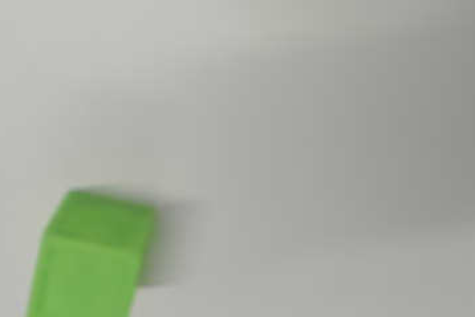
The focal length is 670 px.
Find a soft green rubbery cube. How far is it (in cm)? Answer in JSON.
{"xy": [97, 235], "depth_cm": 34.4}
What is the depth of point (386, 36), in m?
0.363
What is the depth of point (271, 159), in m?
0.381
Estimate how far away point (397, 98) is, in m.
0.372
